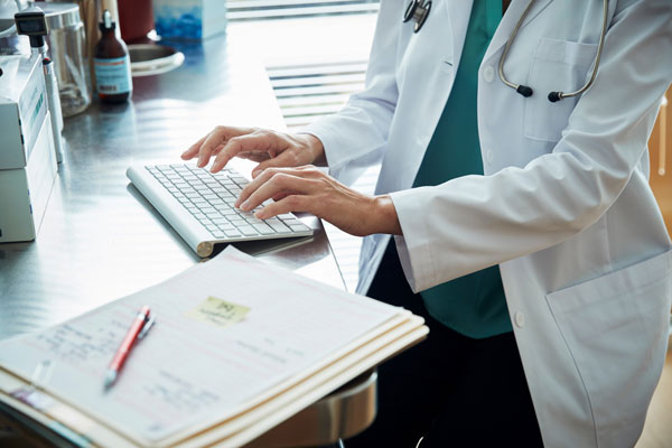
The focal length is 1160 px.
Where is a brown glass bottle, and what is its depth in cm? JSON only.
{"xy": [112, 64], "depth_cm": 199.3}
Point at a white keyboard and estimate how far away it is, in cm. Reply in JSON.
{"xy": [207, 205], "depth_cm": 150.3}
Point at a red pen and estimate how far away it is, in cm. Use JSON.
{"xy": [129, 344], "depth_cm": 117.9}
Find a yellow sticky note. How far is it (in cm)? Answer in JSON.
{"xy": [218, 313], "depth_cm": 123.8}
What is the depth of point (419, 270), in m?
1.472
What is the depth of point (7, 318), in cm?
131.0
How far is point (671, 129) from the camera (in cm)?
252.5
